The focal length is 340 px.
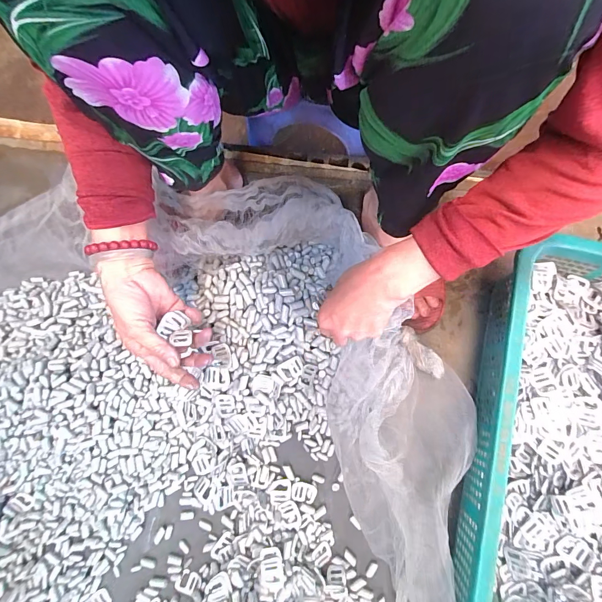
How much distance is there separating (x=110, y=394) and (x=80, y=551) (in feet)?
0.702

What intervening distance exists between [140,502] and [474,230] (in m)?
0.516

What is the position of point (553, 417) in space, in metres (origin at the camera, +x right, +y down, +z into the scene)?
(0.291, 0.135, 0.392)

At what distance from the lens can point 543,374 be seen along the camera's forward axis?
0.408 meters

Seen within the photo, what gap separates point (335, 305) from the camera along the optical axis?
35.2 centimetres

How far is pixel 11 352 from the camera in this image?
47.2 centimetres

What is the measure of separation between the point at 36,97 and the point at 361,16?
3.320 ft

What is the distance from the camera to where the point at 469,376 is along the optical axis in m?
0.485

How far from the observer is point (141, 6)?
177mm

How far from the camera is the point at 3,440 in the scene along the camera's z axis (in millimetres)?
446

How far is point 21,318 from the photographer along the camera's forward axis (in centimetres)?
49.3

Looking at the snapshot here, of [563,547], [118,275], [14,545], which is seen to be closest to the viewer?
[118,275]

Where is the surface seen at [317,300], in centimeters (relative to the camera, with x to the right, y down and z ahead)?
(2.1, -0.1, 44.1)

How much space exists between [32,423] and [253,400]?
285 mm

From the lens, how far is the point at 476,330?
50.1cm

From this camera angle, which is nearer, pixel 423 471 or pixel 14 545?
pixel 423 471

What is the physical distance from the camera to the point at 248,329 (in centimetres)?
44.5

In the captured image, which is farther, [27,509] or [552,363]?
[27,509]

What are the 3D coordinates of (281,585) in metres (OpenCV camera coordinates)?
(-0.023, 0.340, 0.406)

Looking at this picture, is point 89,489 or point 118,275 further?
point 89,489

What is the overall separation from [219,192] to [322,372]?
278 millimetres

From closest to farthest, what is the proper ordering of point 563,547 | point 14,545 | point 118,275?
1. point 118,275
2. point 563,547
3. point 14,545

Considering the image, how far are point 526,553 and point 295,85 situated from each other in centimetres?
63.0
